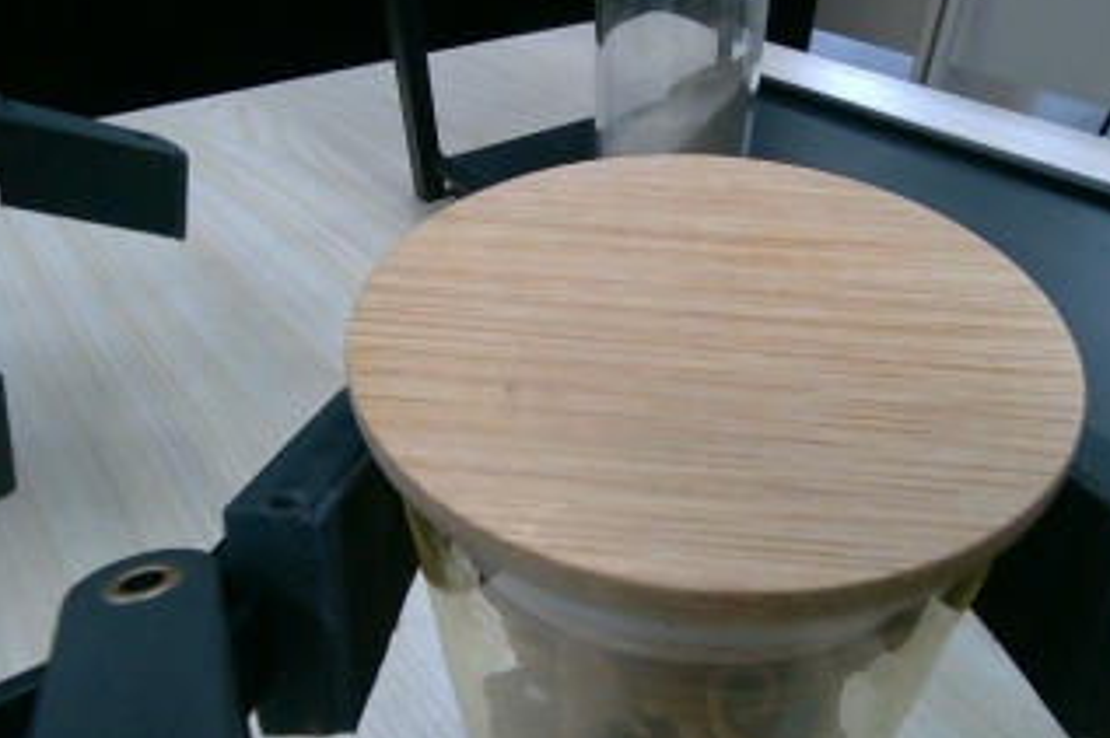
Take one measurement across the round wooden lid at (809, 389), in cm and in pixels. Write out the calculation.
Real size: about 6.2 cm
Edge pixels: (351, 389), (1080, 389)
Size in pixels = 1080 - 351 = 729 px
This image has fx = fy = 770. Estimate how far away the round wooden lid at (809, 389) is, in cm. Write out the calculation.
Distance from the camera = focal length * real size / size in pixels = 770 * 6.2 / 729 = 6.5 cm
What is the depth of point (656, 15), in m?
0.23
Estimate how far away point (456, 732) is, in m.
0.14
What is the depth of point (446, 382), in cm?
6.4
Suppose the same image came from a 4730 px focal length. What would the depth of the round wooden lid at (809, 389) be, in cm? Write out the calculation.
Distance from the camera = focal length * real size / size in pixels = 4730 * 6.2 / 729 = 40.2 cm
